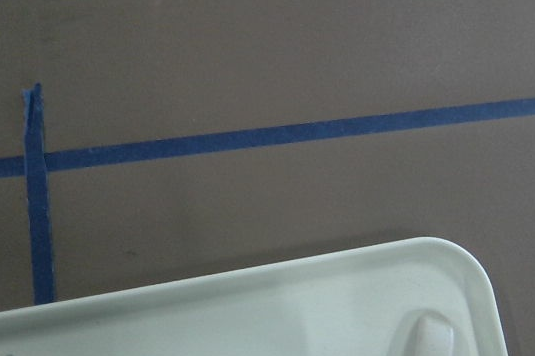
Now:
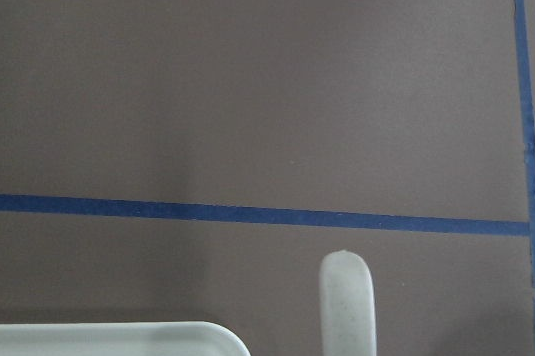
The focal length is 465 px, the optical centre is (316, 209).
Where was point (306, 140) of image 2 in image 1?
[469, 23]
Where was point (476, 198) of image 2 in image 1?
out of view
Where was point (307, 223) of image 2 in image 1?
[492, 115]
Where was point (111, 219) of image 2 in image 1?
[283, 146]
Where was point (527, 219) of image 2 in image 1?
out of view
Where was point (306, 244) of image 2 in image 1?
[497, 139]
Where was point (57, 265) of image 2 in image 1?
[239, 206]
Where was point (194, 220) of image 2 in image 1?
[372, 132]
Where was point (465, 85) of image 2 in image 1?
out of view
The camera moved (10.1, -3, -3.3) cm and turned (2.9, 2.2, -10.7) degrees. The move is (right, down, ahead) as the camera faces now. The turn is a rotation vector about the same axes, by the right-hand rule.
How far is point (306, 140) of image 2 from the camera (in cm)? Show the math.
In image 1: (469, 23)
Lens distortion: small
With the camera's turn undone = (469, 23) rotated by (-2.9, -2.2, 10.7) degrees = (476, 81)
Parallax in x = 476 − 306 = 170 px
Pixels from centre = 476 − 316 = 160 px
Depth = (focal length × move right − pixels from centre × move ahead) / parallax = (465 × 10.1 − 160 × (-3.3)) / 170 = (4696.5 − (-528)) / 170 = 5224.5 / 170 = 30.7 cm
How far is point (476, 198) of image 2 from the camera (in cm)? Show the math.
In image 1: out of view, so can't triangulate
Depth ≈ 32.2 cm
